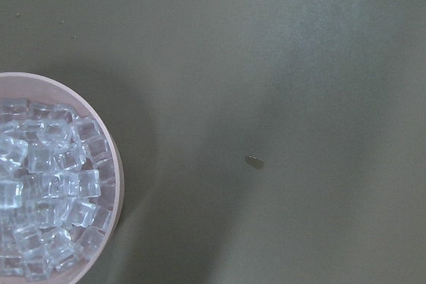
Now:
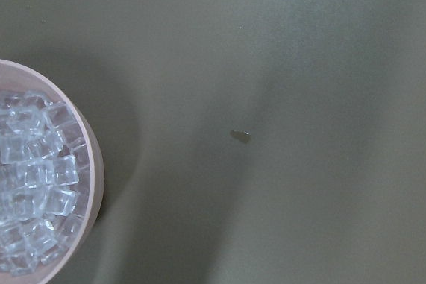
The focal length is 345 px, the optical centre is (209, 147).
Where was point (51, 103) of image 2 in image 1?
[78, 117]
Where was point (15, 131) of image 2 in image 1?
[42, 142]
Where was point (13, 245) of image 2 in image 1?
[31, 251]
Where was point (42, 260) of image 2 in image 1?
[57, 267]
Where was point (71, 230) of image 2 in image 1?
[89, 241]
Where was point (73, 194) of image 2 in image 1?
[93, 206]
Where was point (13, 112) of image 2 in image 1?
[42, 125]
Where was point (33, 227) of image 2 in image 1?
[52, 236]
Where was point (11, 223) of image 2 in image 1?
[31, 230]
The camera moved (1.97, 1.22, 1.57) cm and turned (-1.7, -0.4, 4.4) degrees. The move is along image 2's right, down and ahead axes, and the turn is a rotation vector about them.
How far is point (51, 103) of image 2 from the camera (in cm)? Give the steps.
In image 1: (78, 117)
Lens distortion: small
Corrected for the turn = (78, 117) rotated by (1.7, 0.4, -4.4) degrees = (78, 117)
Parallax in x = 78 - 51 = 27 px
Pixels from centre = 78 - 209 = -131 px
Depth = (focal length · move right - pixels from centre · move ahead) / parallax = (345 · 1.97 - (-131) · 1.57) / 27 = (679.65 - (-205.67)) / 27 = 885.32 / 27 = 32.8 cm
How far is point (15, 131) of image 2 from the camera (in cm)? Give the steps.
In image 1: (42, 142)
Lens distortion: small
Corrected for the turn = (42, 142) rotated by (1.7, 0.4, -4.4) degrees = (45, 145)
Parallax in x = 45 - 15 = 30 px
Pixels from centre = 45 - 209 = -164 px
Depth = (focal length · move right - pixels from centre · move ahead) / parallax = (345 · 1.97 - (-164) · 1.57) / 30 = (679.65 - (-257.48)) / 30 = 937.13 / 30 = 31.2 cm
